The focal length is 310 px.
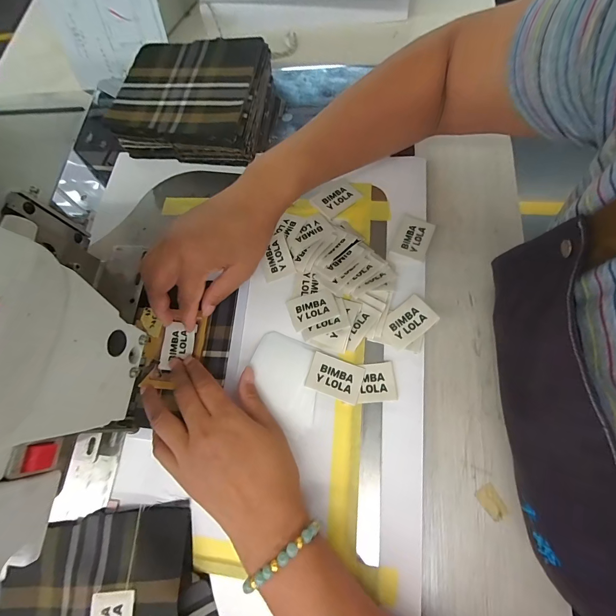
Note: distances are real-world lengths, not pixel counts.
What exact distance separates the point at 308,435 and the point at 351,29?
1.776 ft

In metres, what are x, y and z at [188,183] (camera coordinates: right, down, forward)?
(-0.149, -0.154, 0.380)

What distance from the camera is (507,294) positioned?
25.3 centimetres

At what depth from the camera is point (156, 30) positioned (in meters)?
0.420

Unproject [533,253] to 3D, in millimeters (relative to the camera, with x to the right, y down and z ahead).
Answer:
(170, -41, 231)

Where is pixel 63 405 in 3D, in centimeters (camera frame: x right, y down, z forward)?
(-13.5, 5.4, 16.9)

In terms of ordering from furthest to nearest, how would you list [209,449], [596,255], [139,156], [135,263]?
[139,156], [135,263], [209,449], [596,255]

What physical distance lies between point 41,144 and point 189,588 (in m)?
0.618

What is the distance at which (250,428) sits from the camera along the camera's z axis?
0.245m

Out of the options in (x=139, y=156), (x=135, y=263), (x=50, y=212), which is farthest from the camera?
(x=139, y=156)

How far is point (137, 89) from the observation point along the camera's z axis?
376mm

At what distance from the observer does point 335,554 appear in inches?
8.88

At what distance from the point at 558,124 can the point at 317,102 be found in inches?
11.07

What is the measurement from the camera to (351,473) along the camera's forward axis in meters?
0.263

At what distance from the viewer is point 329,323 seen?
292 millimetres

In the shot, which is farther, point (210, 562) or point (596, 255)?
point (210, 562)

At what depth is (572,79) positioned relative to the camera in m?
0.199

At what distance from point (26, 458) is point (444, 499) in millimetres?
292

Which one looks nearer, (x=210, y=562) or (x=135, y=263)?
(x=210, y=562)

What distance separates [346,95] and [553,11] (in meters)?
0.147

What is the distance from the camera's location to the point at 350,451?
26.7 centimetres

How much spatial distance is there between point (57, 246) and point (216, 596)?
337mm

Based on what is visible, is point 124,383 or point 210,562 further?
point 210,562
